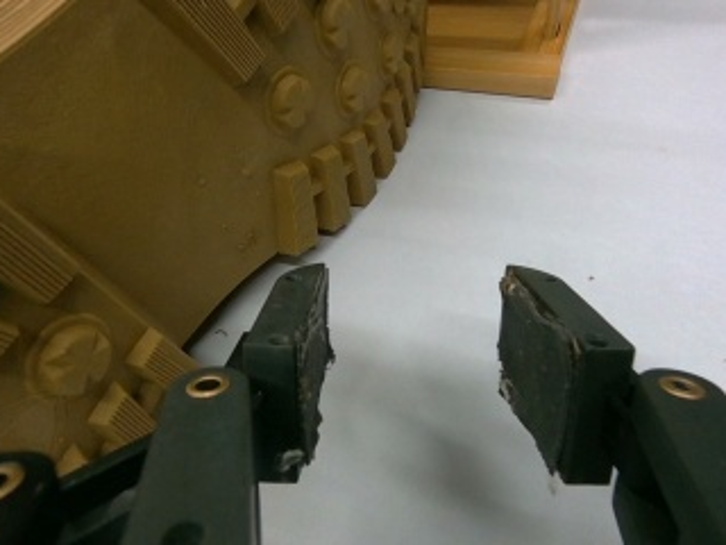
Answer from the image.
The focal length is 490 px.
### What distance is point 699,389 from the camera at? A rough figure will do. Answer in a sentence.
Measured from the camera, point 699,389 is 6 cm away.

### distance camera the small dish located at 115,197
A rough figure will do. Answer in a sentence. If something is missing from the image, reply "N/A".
N/A

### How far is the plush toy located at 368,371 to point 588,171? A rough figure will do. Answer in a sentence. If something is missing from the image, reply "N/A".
N/A

